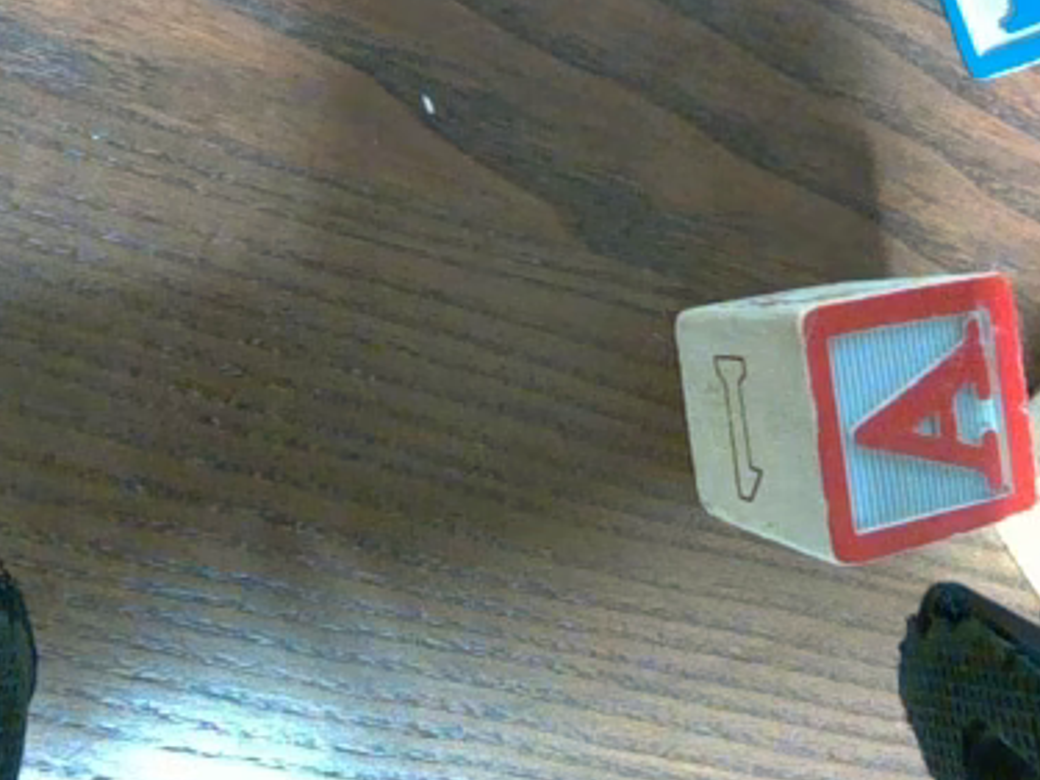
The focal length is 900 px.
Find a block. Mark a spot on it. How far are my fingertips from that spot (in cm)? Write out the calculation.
Where the fingertips would meet: pixel (460, 631), depth ~ 9.5 cm
Block: pixel (855, 378), depth ~ 10.0 cm
Ahead = object depth - fingertip depth = 10.0 - 9.5 = 0.5 cm
Right of the fingertips ~ 4.4 cm
Down from the fingertips ~ -2.6 cm
Total distance = sqrt(ahead**2 + right**2 + down**2) = sqrt(0.5**2 + 4.4**2 + (-2.6)**2) = 5.1 cm
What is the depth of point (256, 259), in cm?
11.4
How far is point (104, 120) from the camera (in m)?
0.110
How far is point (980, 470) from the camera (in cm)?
10.4
